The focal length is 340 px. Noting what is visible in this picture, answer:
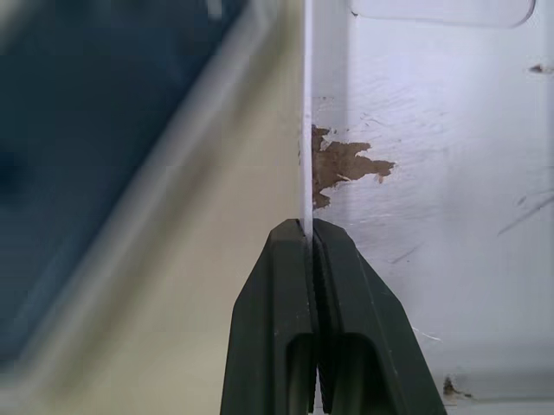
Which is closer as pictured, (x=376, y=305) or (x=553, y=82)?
(x=376, y=305)

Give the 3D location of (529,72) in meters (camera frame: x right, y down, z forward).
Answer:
(0.100, -0.053, 0.131)

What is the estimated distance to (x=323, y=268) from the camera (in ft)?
0.236

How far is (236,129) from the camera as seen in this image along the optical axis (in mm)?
153

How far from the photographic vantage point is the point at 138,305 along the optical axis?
138 mm

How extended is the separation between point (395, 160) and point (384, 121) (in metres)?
0.015

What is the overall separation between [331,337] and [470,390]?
7.6 centimetres

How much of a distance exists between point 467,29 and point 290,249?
121mm

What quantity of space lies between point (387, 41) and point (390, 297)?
103 millimetres

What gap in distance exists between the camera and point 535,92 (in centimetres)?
13.0

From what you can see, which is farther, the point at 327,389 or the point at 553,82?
the point at 553,82

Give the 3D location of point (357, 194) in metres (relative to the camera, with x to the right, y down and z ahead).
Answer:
(0.029, -0.004, 0.117)

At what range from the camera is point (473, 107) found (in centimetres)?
12.7

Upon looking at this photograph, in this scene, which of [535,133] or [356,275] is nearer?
[356,275]

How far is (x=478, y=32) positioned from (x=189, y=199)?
134mm

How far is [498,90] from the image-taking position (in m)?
0.129

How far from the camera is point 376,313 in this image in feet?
0.207

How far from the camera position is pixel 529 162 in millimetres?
123

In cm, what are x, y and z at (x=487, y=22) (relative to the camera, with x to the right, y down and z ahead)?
(8.4, -7.2, 13.2)

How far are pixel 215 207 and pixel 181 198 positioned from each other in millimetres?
15

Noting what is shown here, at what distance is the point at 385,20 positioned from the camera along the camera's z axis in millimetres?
128
